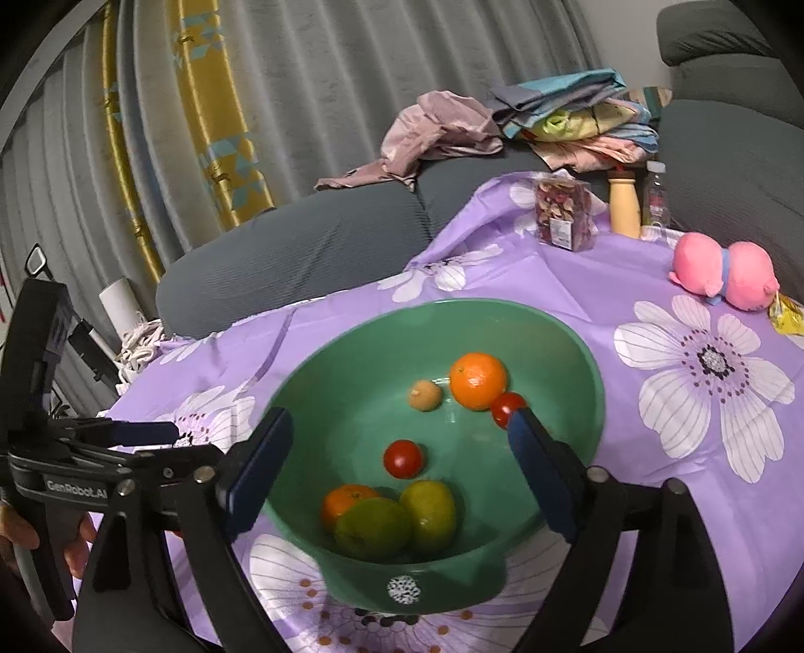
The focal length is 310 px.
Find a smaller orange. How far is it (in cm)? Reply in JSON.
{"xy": [478, 377], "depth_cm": 22.1}
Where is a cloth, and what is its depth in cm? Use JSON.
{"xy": [445, 125], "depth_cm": 49.6}
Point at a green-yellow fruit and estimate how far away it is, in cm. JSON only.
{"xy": [428, 502], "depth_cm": 14.9}
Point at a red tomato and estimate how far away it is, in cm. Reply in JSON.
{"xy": [403, 459], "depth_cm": 19.3}
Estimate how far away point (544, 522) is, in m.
0.083
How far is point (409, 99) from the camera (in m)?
0.846
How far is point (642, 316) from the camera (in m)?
0.274
